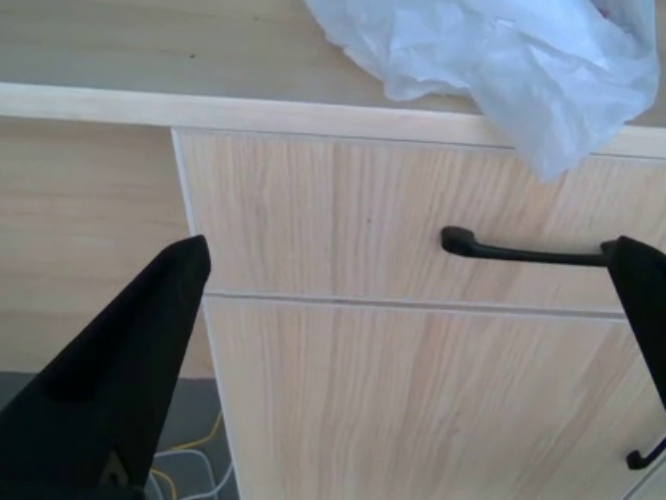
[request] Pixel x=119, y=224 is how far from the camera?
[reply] 97.3cm
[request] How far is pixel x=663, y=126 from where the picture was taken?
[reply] 29.4cm
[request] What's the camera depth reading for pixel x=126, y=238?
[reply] 99.2cm
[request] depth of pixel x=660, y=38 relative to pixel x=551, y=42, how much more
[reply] 17.1cm
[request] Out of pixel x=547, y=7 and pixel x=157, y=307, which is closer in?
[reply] pixel x=157, y=307
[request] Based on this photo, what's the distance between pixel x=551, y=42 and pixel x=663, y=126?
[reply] 11.4cm
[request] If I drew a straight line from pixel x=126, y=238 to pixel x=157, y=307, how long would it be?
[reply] 95.8cm
